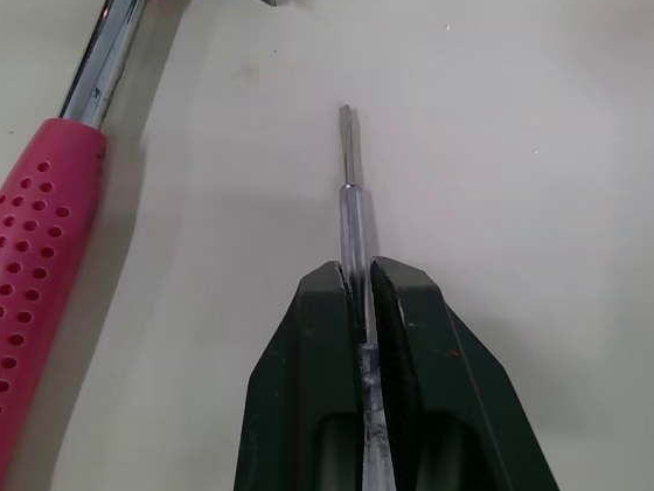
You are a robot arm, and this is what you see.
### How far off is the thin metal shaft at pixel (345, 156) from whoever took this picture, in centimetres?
11.4 centimetres.

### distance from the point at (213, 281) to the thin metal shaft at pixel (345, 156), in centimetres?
4.4 centimetres.

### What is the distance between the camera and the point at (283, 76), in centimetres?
12.0 centimetres.

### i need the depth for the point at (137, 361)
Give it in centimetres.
10.3 centimetres.

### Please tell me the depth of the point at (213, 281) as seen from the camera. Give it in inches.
4.2 inches.

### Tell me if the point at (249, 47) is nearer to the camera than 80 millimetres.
No.

